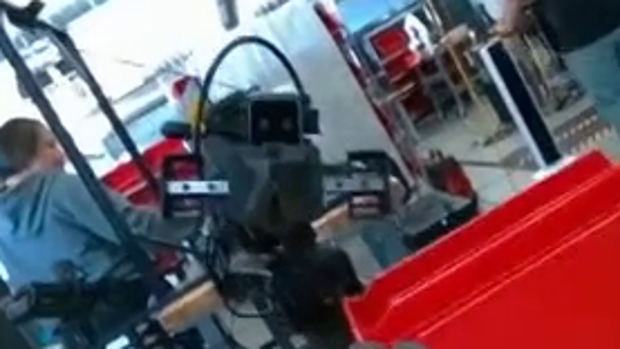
(1) What's the distance from my viewpoint to point column 34, row 291?
Solution: 2.3 metres
(2) What's the distance from my viewpoint to point column 386, row 25?
Solution: 5.3 metres
(3) What's the distance from my viewpoint to point column 433, row 16?
Solution: 5.3 metres
(4) What's the distance from my viewpoint to point column 151, row 41?
Solution: 5.1 metres
(5) What's the distance from my viewpoint to point column 184, row 345?
Solution: 2.2 metres
(6) What's the distance from my viewpoint to point column 283, row 285?
Solution: 0.7 metres
(7) Work out how far point column 41, row 153 is from the camera's viewpoint.
Solution: 2.9 metres
